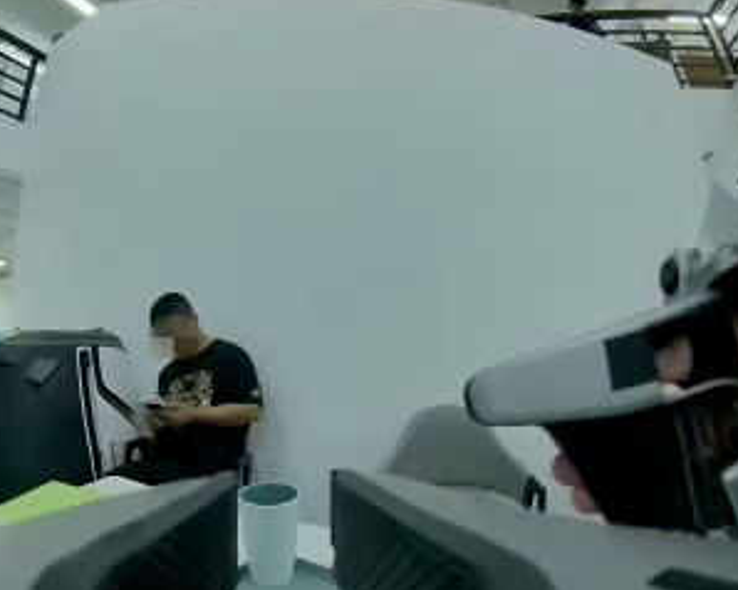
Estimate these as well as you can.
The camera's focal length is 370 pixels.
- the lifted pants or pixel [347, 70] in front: not visible
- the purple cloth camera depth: not in the image
